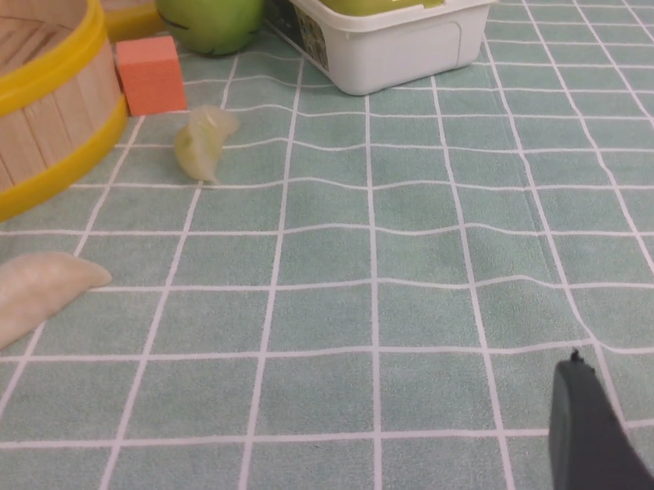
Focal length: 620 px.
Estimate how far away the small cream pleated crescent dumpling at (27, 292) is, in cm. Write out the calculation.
Physical size ≈ 2.9 cm
Edge pixels: (6, 263), (46, 319)
Apparent size = √((46 - 6)² + (319 - 263)²) = 69 px
Distance from the camera = focal length × physical size / apparent size = 620 × 2.9 / 69 = 26.1 cm
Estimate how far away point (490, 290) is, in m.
0.297
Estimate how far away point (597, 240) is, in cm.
32.7
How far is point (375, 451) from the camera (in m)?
0.234
